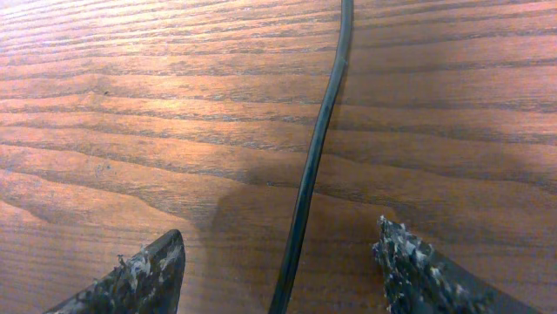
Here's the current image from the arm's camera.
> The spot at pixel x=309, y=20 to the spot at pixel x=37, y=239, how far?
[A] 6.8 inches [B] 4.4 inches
[A] 6.8 inches
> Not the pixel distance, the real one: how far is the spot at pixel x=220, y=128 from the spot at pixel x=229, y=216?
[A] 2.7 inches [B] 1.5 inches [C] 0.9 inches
[B] 1.5 inches
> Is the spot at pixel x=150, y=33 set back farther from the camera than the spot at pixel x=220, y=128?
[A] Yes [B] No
[A] Yes
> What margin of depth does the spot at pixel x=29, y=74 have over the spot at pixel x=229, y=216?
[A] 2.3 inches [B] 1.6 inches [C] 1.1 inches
[A] 2.3 inches
